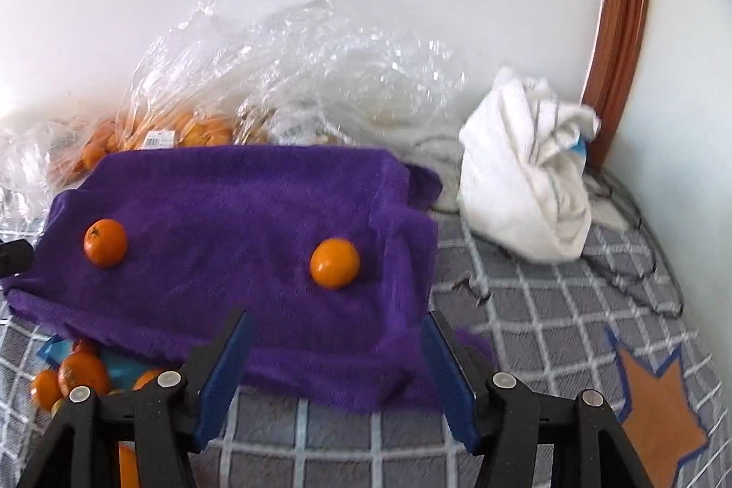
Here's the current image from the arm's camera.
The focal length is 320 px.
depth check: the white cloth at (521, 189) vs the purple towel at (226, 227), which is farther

The purple towel

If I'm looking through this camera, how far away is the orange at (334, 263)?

215 mm

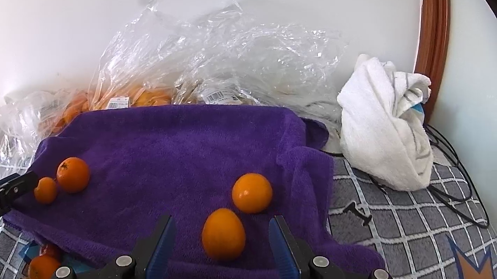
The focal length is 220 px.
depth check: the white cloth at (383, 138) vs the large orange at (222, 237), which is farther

The white cloth

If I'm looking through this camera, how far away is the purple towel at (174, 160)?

244 mm

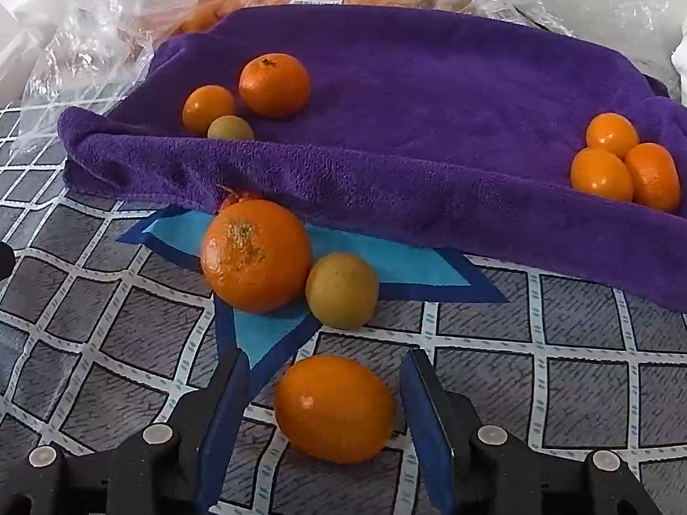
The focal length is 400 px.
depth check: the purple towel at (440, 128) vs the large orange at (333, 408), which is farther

The purple towel

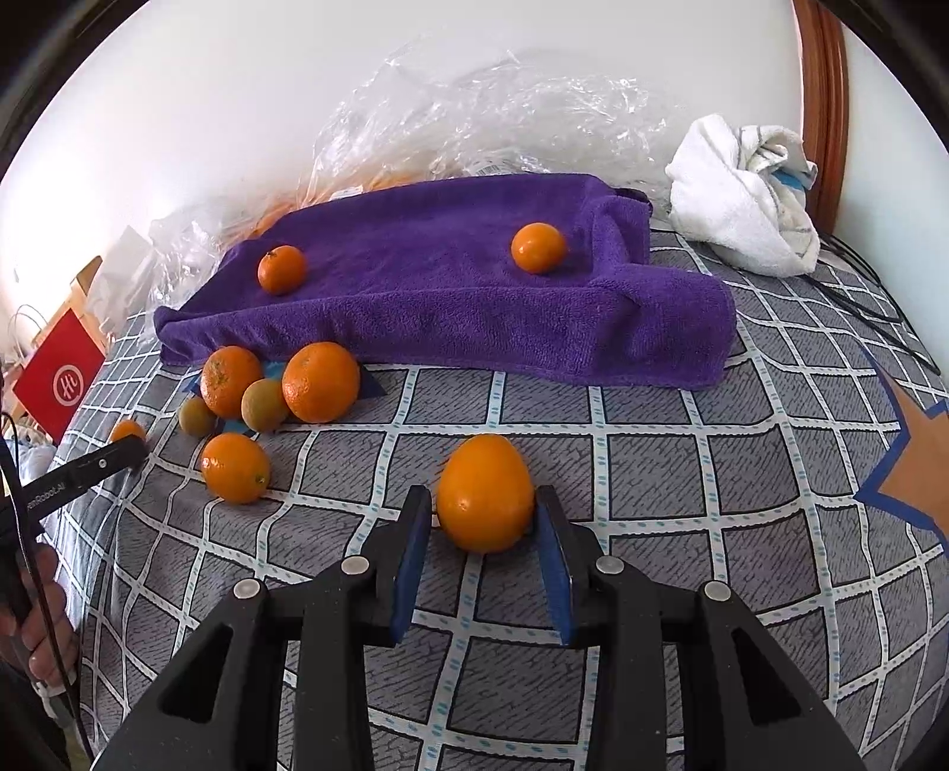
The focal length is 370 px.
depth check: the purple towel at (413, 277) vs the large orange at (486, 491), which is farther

The purple towel

